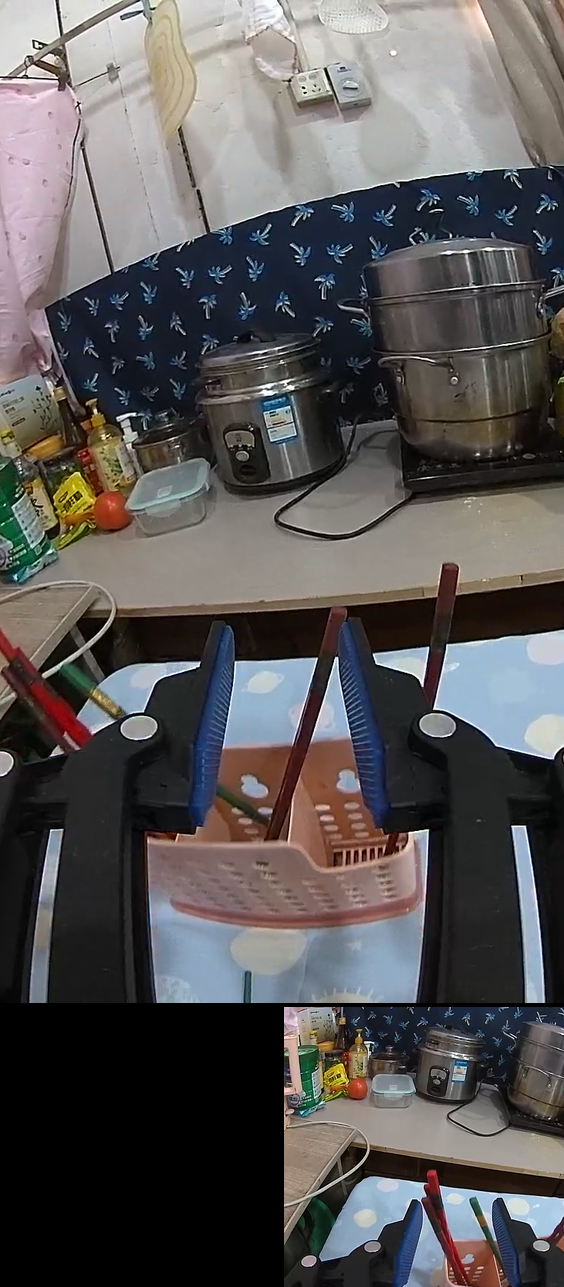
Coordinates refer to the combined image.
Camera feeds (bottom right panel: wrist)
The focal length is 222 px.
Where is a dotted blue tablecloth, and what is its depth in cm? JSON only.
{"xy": [369, 1218], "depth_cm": 39.8}
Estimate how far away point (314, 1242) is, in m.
0.53
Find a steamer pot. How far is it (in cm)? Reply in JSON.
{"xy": [549, 1075], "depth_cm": 63.2}
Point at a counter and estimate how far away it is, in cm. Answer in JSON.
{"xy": [427, 1136], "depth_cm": 61.2}
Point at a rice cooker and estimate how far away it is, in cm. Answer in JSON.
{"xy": [450, 1071], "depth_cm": 73.0}
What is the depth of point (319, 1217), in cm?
55.2
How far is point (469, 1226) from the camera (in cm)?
42.5
